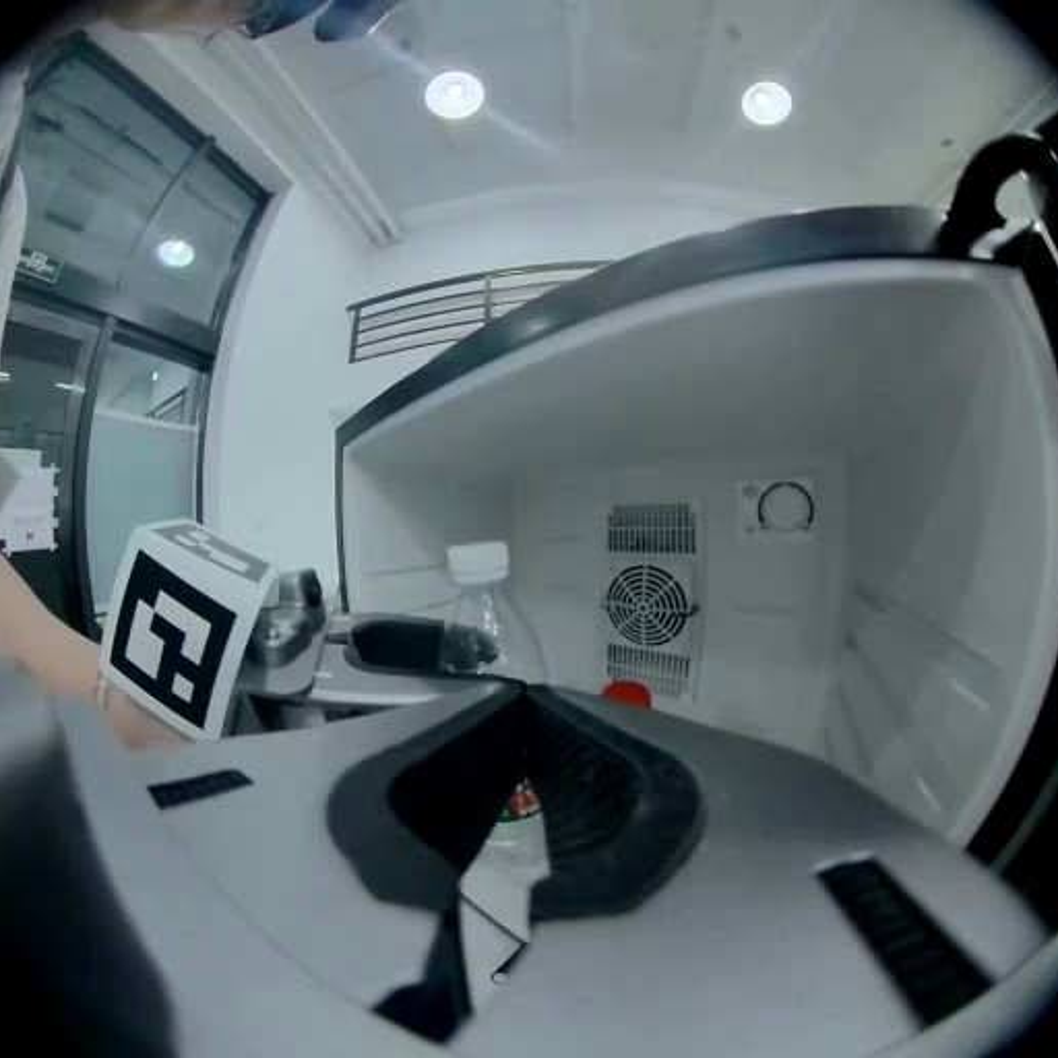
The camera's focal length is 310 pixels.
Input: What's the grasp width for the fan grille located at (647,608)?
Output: About 8.2 centimeters
